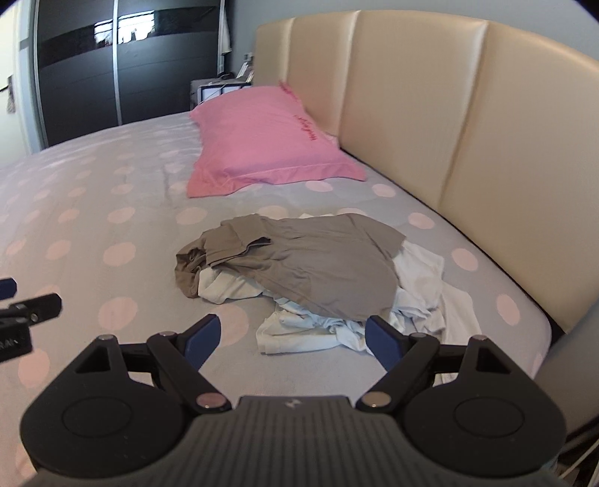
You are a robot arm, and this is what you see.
Let me know the depth of the spot at pixel (264,186).
Answer: Approx. 70.2 centimetres
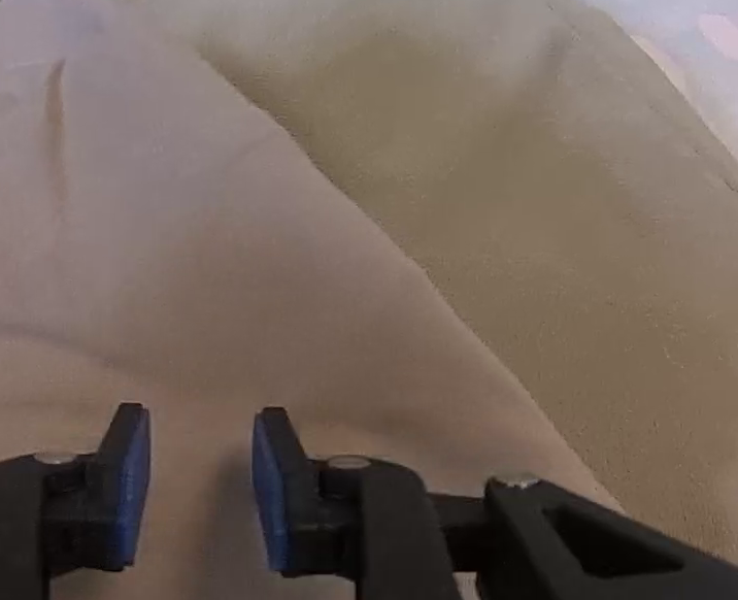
Let me know the depth of the spot at pixel (294,489).
Answer: Approx. 9.9 centimetres
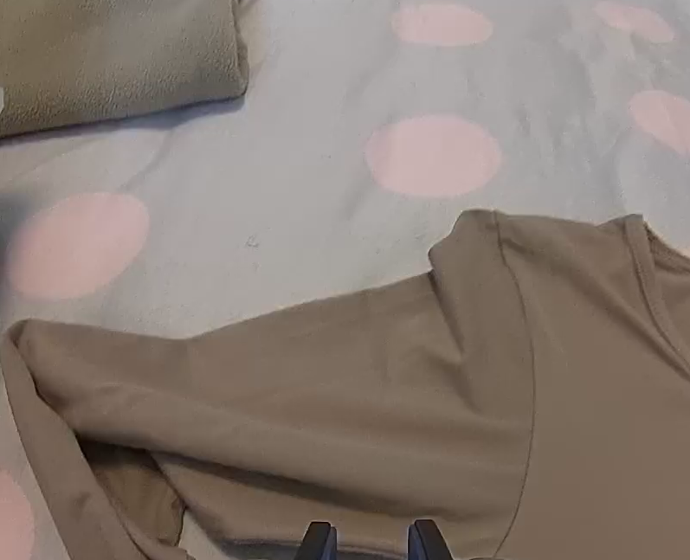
Let me know the depth of the spot at pixel (555,196).
Answer: Approx. 32.7 centimetres
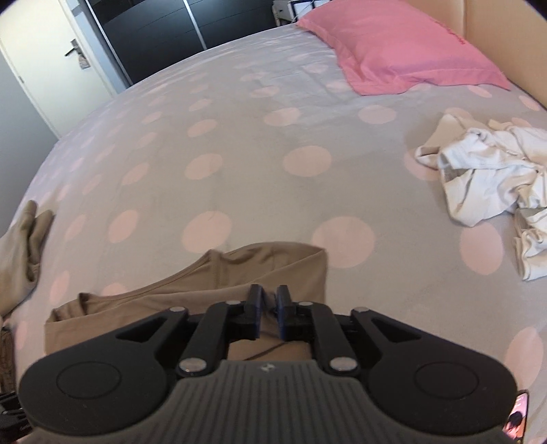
Let me know the depth of the spot at pixel (307,363).
Answer: Approx. 5.7 centimetres
